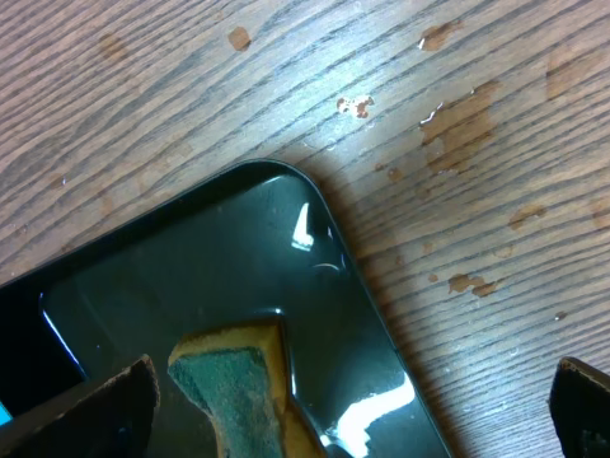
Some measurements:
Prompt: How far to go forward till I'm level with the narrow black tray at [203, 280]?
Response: 11.2 cm.

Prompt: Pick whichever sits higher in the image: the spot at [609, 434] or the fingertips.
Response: The fingertips.

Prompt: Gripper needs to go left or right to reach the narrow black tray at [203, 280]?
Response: Left.

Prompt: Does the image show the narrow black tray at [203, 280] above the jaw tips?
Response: Yes.

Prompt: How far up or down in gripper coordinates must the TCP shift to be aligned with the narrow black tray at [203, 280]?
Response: 4.4 cm down.

